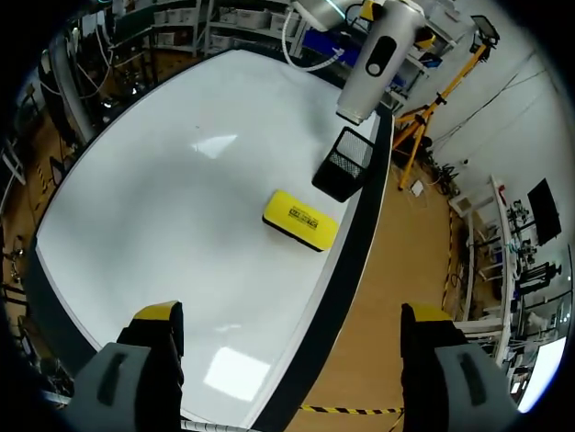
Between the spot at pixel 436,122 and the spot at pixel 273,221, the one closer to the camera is the spot at pixel 273,221.
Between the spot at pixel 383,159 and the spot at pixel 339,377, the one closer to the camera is the spot at pixel 383,159.
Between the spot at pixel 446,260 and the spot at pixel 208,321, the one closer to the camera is the spot at pixel 208,321.
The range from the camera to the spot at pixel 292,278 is 0.270 metres.
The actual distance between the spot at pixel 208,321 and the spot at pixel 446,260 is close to 2.142 metres.
